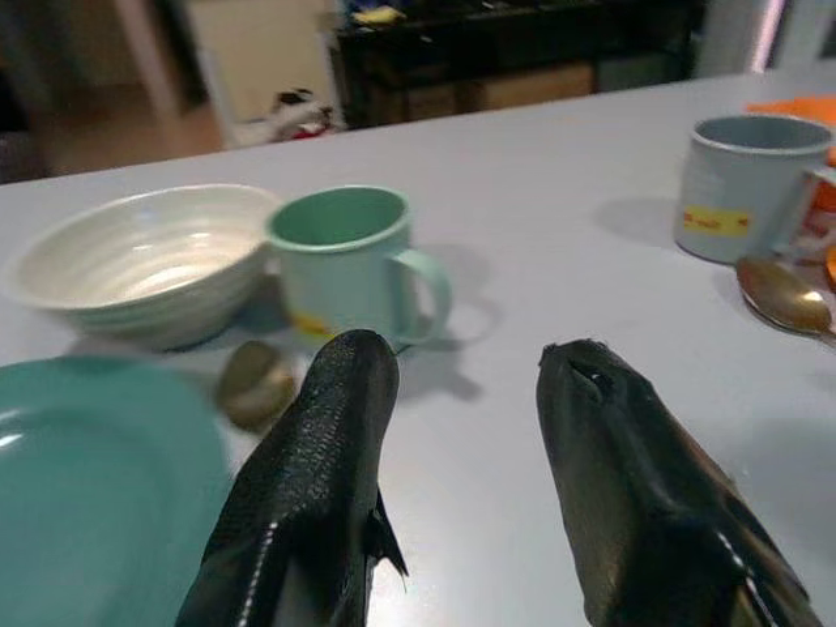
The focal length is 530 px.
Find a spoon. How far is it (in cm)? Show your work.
Position in the image: (255, 382)
Opposite edges: (228, 421), (281, 351)
Apparent size = √((281 - 228)² + (421 - 351)²) = 88 px
Real size ≈ 4.8 cm
Distance = focal length × real size / apparent size = 530 × 4.8 / 88 = 28.9 cm
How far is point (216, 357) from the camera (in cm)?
31.5
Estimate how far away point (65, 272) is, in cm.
33.1
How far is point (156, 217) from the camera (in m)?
0.37
